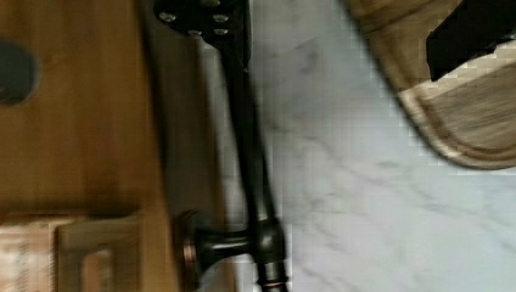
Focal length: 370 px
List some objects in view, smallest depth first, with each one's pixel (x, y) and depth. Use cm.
wooden cutting board: [87, 141]; 23.1 cm
wooden cutting board: [467, 116]; 30.0 cm

